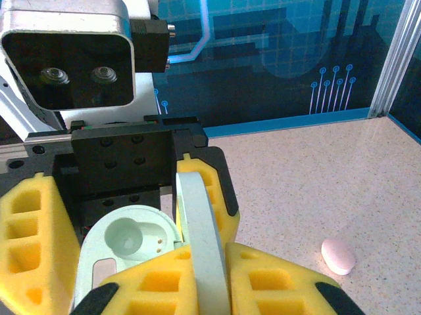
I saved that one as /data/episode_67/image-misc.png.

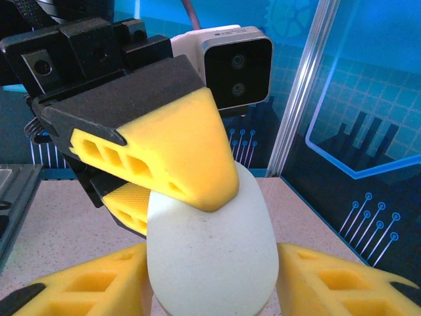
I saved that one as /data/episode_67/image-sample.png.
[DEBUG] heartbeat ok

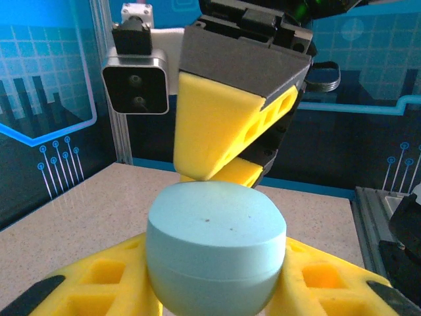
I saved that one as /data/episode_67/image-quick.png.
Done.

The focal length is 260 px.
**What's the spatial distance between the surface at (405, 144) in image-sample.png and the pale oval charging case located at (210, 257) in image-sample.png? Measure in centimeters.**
around 61.5 cm

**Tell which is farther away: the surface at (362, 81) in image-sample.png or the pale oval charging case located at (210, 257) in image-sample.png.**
the surface at (362, 81) in image-sample.png

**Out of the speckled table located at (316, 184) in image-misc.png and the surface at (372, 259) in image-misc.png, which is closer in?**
the surface at (372, 259) in image-misc.png

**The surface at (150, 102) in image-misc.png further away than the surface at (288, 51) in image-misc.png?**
no

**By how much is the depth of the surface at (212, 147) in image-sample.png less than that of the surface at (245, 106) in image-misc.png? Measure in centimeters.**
67.9 cm

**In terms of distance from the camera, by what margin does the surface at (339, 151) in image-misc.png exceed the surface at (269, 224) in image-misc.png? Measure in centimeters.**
around 13.9 cm

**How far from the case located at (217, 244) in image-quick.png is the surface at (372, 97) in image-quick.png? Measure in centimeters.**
around 66.2 cm

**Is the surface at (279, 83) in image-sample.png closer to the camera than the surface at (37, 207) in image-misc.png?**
no

